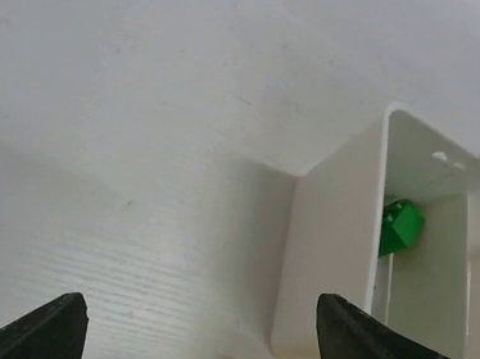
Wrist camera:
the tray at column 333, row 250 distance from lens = 26.4 centimeters
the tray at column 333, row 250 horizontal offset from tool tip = 6.2 centimeters right
